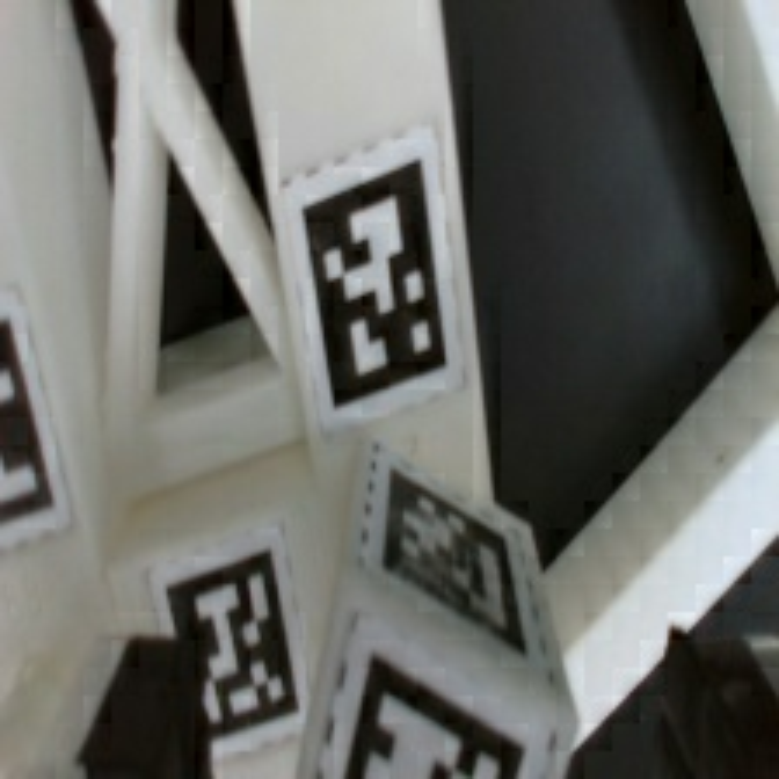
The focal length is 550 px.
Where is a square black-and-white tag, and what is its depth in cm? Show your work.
Position in the image: (373, 286)
Edges: (296, 289), (451, 270)
Apparent size = sqrt((451 - 296)^2 + (289 - 270)^2) = 156 px
Actual size: about 2.5 cm
Depth = focal length * actual size / apparent size = 550 * 2.5 / 156 = 8.8 cm
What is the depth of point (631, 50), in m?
0.18
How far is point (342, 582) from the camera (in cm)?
6.5
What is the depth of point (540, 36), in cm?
17.6
